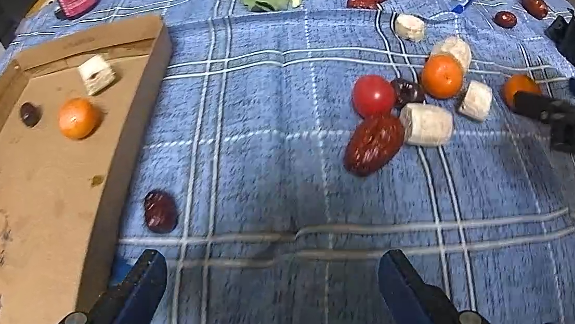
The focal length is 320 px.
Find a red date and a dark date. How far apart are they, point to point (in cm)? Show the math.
Red date: at (371, 145), depth ~ 18.0 cm
Dark date: at (159, 211), depth ~ 17.5 cm
Difference across the image ~ 12.8 cm
Depth difference = 18.0 - 17.5 = 0.5 cm
Straight-line distance = sqrt(difference across the image**2 + depth difference**2) = sqrt(12.8**2 + 0.5**2) = 12.8 cm
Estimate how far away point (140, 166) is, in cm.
20.7
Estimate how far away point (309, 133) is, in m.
0.209
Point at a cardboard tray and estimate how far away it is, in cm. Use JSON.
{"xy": [30, 243], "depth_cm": 17.5}
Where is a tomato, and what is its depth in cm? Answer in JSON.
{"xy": [373, 94], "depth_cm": 19.6}
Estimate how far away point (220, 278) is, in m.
0.162
